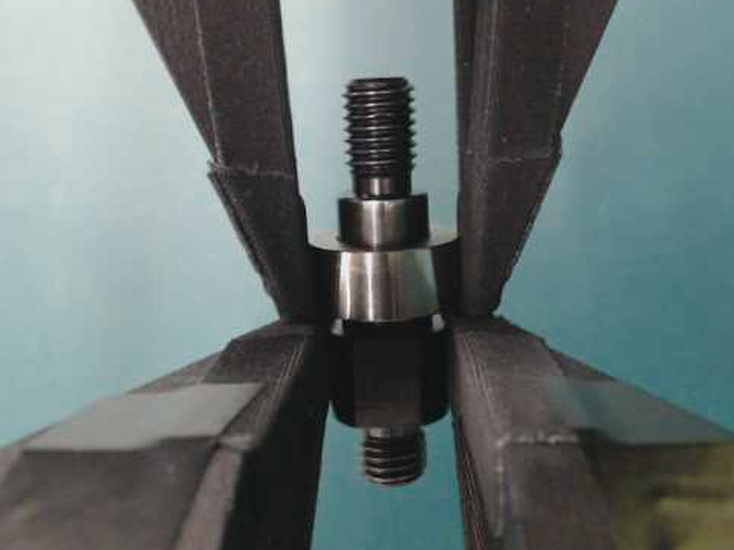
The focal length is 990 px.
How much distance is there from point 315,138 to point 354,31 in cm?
2.7

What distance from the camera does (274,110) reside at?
10.2 cm

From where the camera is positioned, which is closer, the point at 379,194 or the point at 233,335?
the point at 379,194

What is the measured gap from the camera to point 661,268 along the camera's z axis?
196 mm

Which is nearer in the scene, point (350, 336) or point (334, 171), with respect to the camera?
point (350, 336)

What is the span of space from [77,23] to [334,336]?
128 millimetres

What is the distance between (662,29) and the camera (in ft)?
0.704

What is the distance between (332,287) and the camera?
140 millimetres

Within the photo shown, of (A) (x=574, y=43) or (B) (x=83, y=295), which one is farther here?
(B) (x=83, y=295)

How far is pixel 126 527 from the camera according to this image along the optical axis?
0.067m

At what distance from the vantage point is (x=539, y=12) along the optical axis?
97mm

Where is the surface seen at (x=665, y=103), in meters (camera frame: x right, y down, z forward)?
(0.063, -0.036, 0.209)

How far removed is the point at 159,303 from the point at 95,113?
0.162 ft

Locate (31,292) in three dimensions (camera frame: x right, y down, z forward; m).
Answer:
(-0.070, 0.004, 0.212)

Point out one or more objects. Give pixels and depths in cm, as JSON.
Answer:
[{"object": "shaft", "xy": [381, 133], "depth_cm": 13.6}]

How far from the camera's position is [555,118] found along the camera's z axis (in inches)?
4.09

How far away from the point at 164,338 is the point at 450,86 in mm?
81

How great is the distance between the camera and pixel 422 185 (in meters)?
0.209
